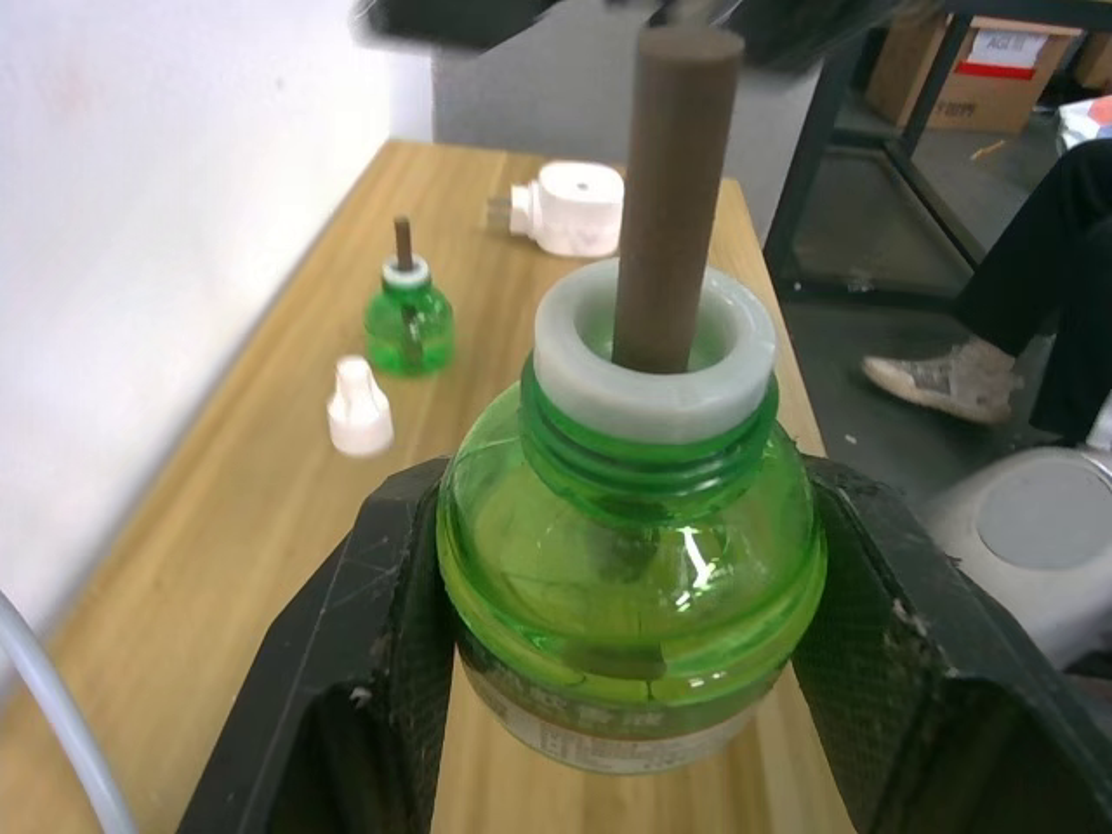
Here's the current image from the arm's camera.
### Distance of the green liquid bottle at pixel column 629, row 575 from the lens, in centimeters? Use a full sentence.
Along the camera's viewing axis, the green liquid bottle at pixel column 629, row 575 is 6.5 cm out.

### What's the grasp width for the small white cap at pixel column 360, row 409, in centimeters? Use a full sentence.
For the small white cap at pixel column 360, row 409, the width is 2.5 cm.

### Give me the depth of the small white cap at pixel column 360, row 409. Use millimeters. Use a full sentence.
Measured from the camera, the small white cap at pixel column 360, row 409 is 283 mm away.

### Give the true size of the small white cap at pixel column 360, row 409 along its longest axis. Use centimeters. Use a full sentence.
The estimated length of the small white cap at pixel column 360, row 409 is 4.5 cm.

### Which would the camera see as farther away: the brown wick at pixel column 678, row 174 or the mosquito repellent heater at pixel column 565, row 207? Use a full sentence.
Depth comparison of the brown wick at pixel column 678, row 174 and the mosquito repellent heater at pixel column 565, row 207: the farther is the mosquito repellent heater.

